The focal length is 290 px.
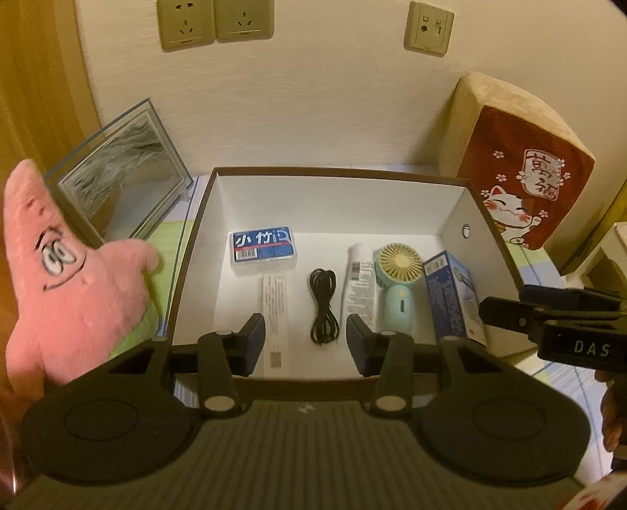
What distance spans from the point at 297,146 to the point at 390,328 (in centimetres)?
35.2

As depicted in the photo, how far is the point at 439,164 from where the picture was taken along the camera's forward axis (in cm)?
54.0

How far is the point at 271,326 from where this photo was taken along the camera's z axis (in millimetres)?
331

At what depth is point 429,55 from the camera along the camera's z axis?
15.20 inches

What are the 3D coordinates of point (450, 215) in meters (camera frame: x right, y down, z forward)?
(0.217, -0.050, 0.399)

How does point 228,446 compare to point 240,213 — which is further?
point 240,213

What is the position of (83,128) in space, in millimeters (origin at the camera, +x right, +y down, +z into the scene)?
(-340, -184, 321)

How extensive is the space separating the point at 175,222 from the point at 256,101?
0.233 meters

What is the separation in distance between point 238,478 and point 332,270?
349mm

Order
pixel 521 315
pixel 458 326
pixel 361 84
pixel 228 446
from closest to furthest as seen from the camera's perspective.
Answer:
pixel 228 446, pixel 521 315, pixel 458 326, pixel 361 84

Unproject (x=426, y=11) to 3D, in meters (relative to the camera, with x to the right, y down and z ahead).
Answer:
(0.193, -0.379, 0.319)

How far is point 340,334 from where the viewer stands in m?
0.326

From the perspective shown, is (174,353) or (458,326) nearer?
(174,353)

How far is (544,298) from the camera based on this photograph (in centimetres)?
17.5

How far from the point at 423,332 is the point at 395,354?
0.912 ft

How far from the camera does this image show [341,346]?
317 millimetres

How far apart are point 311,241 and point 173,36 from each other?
375 mm

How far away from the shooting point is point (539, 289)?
182mm

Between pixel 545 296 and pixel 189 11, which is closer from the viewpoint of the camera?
pixel 545 296

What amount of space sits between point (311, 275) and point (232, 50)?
34.8 centimetres

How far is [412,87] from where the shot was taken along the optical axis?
1.425 feet

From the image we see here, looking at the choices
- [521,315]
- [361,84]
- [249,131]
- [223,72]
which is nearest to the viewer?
[521,315]

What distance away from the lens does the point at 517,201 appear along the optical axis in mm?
377
